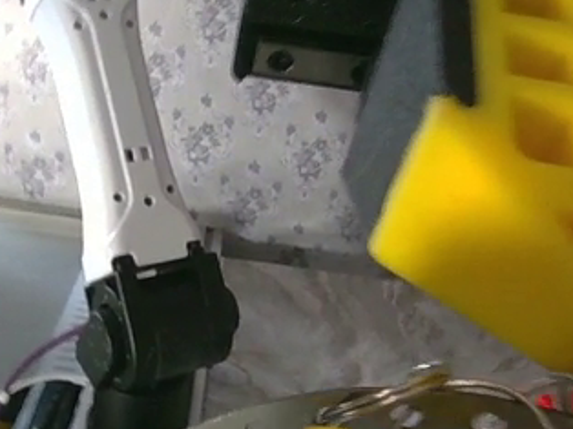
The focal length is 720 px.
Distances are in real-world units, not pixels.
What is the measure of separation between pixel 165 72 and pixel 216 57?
5.2cm

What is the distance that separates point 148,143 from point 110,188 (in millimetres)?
38

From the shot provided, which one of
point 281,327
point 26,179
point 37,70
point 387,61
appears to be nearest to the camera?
point 387,61

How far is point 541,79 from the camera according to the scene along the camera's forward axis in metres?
0.110

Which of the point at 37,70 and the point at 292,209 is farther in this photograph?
the point at 292,209

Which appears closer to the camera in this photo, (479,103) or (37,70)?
(479,103)

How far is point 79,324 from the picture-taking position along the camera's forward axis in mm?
588

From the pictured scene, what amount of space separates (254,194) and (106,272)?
35.8cm

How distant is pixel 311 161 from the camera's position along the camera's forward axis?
29.04 inches

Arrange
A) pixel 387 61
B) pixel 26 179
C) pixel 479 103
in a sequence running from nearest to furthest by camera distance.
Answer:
1. pixel 479 103
2. pixel 387 61
3. pixel 26 179

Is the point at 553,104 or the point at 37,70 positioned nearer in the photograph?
the point at 553,104

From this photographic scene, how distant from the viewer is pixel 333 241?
783 mm

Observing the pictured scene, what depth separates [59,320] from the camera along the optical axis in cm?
59.0

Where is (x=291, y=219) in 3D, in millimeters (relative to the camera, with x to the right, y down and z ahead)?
(3, 6, 771)

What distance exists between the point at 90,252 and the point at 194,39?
317mm

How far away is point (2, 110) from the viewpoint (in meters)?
0.708

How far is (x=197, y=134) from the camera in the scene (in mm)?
721

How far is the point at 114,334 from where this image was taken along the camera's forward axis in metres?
0.395

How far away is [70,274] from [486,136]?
1.962 feet

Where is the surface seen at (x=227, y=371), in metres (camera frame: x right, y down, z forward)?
(-0.049, 0.125, 0.572)

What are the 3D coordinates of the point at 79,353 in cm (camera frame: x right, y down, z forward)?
(-13.0, 8.7, 43.8)

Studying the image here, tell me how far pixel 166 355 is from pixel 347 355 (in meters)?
0.250

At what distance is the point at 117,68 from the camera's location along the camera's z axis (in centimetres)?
42.7
